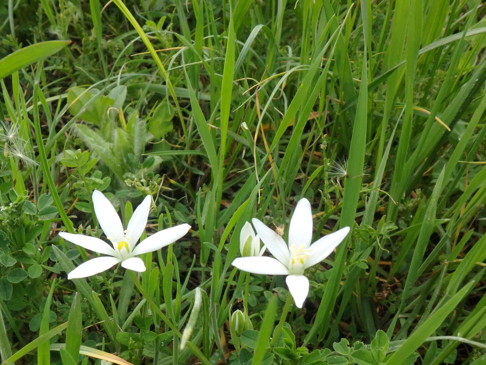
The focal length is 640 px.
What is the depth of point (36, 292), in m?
0.243
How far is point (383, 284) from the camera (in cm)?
26.9
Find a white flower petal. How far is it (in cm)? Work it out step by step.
Location: (161, 239)
Endpoints: (132, 253), (190, 226)
Apparent size = √((190 − 132)² + (253 − 226)²) = 64 px
Physical size ≈ 1.9 cm
Depth = focal length × physical size / apparent size = 640 × 1.9 / 64 = 19.0 cm
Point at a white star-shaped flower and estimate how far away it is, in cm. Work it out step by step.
Location: (120, 238)
Endpoints: (62, 237), (190, 226)
Apparent size = √((190 − 62)² + (237 − 226)²) = 128 px
Physical size ≈ 4.0 cm
Depth = focal length × physical size / apparent size = 640 × 4.0 / 128 = 20.0 cm
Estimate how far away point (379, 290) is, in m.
0.268
